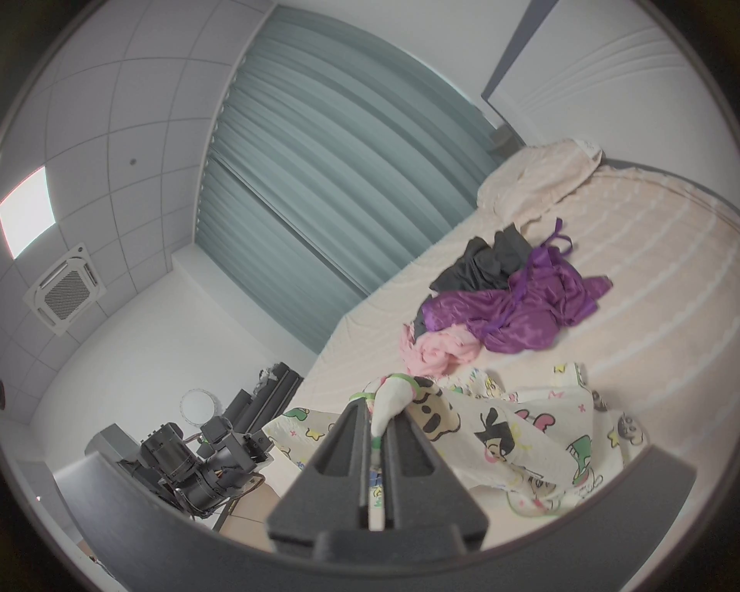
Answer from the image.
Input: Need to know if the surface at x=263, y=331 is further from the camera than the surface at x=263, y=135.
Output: Yes
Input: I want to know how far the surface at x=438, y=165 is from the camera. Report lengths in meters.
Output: 1.22 m
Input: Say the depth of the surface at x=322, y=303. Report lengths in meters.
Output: 2.31 m
